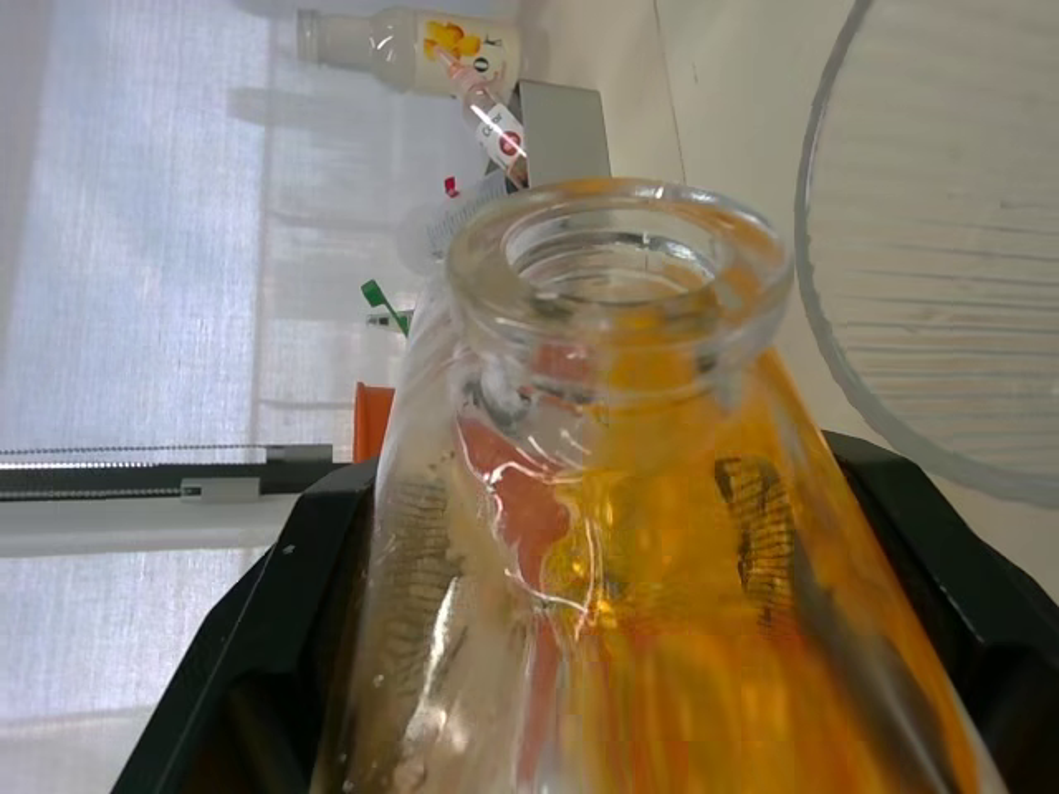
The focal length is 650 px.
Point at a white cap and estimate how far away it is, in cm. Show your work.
Location: (333, 40)
Endpoints: (297, 35), (371, 44)
Apparent size = √((371 − 297)² + (44 − 35)²) = 75 px
Physical size ≈ 5.7 cm
Depth = focal length × physical size ÷ apparent size = 650 × 5.7 ÷ 75 = 49.4 cm
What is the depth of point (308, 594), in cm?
6.3
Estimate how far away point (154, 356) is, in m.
0.688
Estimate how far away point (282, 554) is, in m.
0.067
